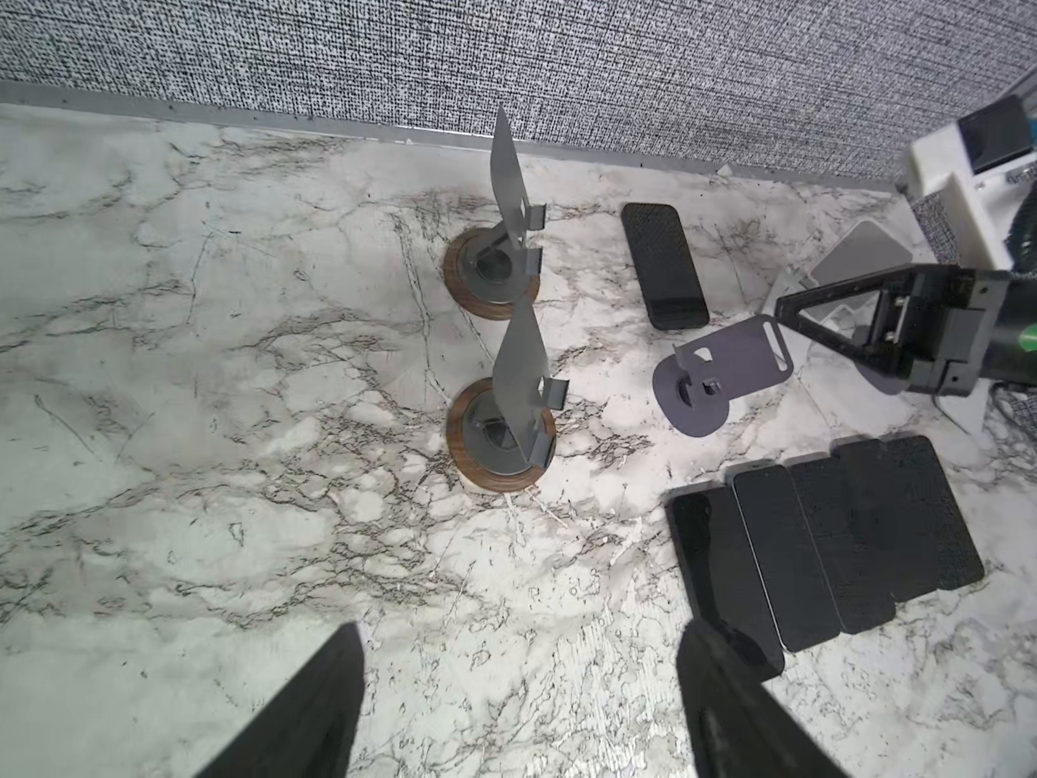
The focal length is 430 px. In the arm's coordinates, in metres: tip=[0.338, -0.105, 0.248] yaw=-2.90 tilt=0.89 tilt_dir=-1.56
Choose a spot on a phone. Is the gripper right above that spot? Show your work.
Phone: at (671, 293)
Where the gripper would land: (422, 609)
Gap right in the image ≈ 0.241 m
Gap up in the image ≈ 0.286 m
Image right, in the arm's axes = (cos(yaw), sin(yaw)) = (cos(-2.90), sin(-2.90)) = (-0.971, -0.239)
Image up, in the arm's axes = (-sin(yaw), cos(yaw)) = (0.239, -0.971)
Move = gap right × image right + gap up × image up = 0.241 × (-0.971, -0.239) + 0.286 × (0.239, -0.971) = (-0.166, -0.335) m
Target = tip + move = (0.338, -0.105) + (-0.166, -0.335) = (0.172, -0.440) m
Distance to move = √((-0.166)² + (-0.335)²) = 0.374 m
Lined up (within 0.02 m)? 0.374 ≥ 0.02, so no
